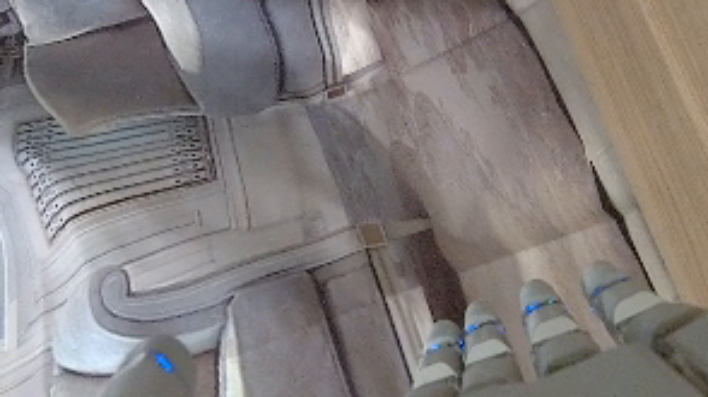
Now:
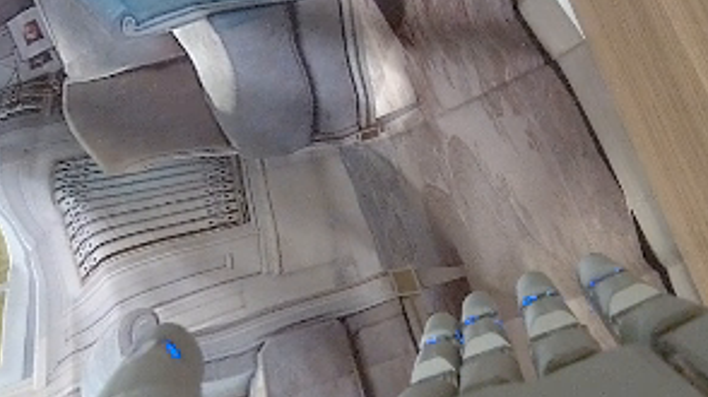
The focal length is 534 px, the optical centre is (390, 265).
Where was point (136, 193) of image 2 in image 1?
[103, 153]
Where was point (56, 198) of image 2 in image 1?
[20, 160]
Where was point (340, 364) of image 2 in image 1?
[309, 314]
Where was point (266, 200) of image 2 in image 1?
[233, 158]
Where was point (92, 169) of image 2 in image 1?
[56, 131]
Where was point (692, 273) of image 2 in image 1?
[648, 221]
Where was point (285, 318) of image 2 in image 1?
[253, 272]
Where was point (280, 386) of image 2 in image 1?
[251, 337]
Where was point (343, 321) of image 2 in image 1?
[311, 273]
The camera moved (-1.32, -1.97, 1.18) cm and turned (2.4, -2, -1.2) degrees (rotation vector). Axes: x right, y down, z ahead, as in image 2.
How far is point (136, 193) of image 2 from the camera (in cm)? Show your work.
Match in image 1: (103, 153)
Lens distortion: small, but non-square pixels can throw off triangulation
Depth by eye ≈ 52.9 cm
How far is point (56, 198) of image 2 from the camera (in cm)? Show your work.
Match in image 1: (20, 160)
Lens distortion: small, but non-square pixels can throw off triangulation
Depth by eye ≈ 53.6 cm
